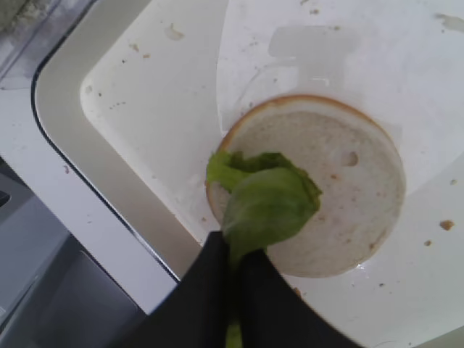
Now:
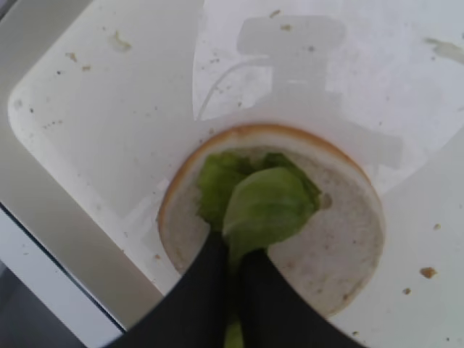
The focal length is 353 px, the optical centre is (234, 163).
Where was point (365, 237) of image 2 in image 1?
[387, 189]
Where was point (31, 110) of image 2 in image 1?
[99, 94]
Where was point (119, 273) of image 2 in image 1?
[172, 233]
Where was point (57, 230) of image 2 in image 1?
[122, 194]
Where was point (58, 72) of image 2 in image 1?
[122, 61]
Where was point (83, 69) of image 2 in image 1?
[143, 57]
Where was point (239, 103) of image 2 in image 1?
[275, 79]
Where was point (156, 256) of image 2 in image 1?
[203, 218]
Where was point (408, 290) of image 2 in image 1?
[429, 242]
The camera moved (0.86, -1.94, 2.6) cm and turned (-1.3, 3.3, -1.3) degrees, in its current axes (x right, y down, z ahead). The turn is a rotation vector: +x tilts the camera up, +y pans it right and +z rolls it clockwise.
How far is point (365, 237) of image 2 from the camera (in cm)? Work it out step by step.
Same point in image 1: (387, 189)
Lens distortion: small
With the camera's turn undone = (387, 189) rotated by (1.3, -3.3, 1.3) degrees = (363, 184)
Disparity in y = 184 - 237 = -53 px
Pixels from centre = 184 - 163 = 21 px
Depth = (focal length * move down - pixels from centre * move ahead) / disparity = (353 * (-1.94) - 21 * 2.6) / (-53) = (-684.82 - 54.6) / (-53) = -739.42 / (-53) = 14.0 cm
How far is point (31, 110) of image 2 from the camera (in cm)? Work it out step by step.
Same point in image 1: (99, 94)
Lens distortion: small
With the camera's turn undone = (99, 94) rotated by (1.3, -3.3, 1.3) degrees = (76, 80)
Disparity in x = 76 - 31 = 45 px
Pixels from centre = 76 - 234 = -158 px
Depth = (focal length * move right - pixels from centre * move ahead) / disparity = (353 * 0.86 - (-158) * 2.6) / 45 = (303.58 - (-410.8)) / 45 = 714.38 / 45 = 15.9 cm
